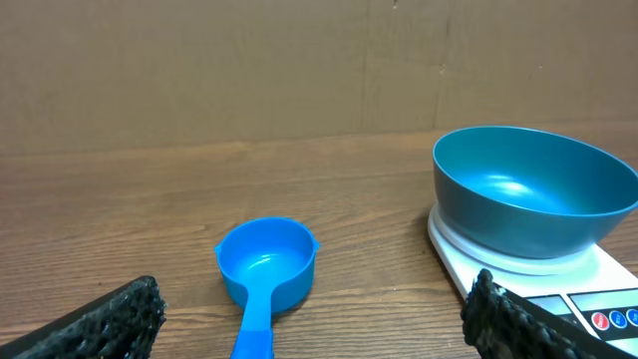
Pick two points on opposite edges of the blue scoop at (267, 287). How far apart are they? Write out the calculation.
Physical size ≈ 7.0 cm
Edge pixels: (229, 293), (312, 281)
Size in the image = √((312 − 229)² + (293 − 281)²) = 84 px
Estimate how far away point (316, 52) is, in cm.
55.6
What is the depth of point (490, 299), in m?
0.086
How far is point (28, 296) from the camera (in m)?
0.306
